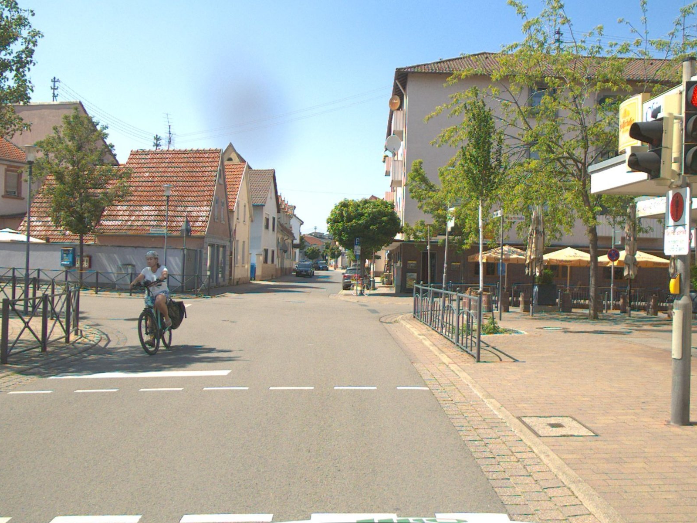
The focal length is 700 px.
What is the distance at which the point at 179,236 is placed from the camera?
124 feet

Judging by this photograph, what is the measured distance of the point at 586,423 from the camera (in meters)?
6.42

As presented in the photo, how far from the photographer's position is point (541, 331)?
15002 millimetres

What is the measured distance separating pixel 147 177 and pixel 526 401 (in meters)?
36.6

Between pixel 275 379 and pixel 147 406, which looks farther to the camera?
pixel 275 379

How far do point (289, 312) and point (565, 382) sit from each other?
14.3 m

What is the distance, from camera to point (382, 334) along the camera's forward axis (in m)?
15.6

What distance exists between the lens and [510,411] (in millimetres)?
7020

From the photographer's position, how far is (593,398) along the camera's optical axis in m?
7.60

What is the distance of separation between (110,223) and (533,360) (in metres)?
33.2

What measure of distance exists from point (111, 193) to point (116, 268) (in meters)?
3.60

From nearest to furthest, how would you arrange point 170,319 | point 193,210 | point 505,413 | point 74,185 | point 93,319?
1. point 505,413
2. point 170,319
3. point 93,319
4. point 74,185
5. point 193,210

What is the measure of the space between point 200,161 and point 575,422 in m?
36.6

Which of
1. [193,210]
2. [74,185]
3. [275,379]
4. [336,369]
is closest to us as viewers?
[275,379]

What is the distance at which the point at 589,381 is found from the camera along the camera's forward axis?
28.3 ft

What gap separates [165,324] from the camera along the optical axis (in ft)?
42.9

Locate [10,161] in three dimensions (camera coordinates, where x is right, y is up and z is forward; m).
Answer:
(-22.05, 6.26, 46.71)

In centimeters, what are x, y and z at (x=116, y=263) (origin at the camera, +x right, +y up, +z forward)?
(-1119, -7, 3433)

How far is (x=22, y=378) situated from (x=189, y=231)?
24.4m

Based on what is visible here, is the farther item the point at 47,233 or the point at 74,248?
the point at 47,233

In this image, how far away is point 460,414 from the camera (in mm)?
6984

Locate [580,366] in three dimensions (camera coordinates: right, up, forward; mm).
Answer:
(3319, -1435, 9959)

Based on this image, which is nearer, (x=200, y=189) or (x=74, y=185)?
(x=74, y=185)
